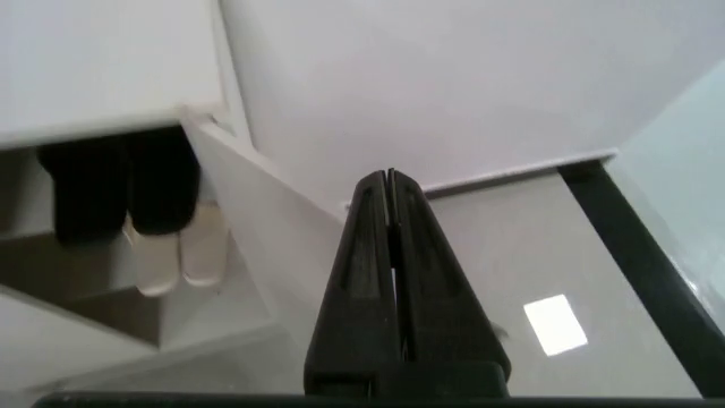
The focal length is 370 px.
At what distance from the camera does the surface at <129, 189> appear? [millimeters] That's 472 mm.
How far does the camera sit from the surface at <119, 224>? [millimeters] I'd say 460 mm.
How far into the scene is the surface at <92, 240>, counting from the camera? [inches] About 17.7 in from the camera.
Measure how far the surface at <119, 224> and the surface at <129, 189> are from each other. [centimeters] About 4.6 cm, straight-line.
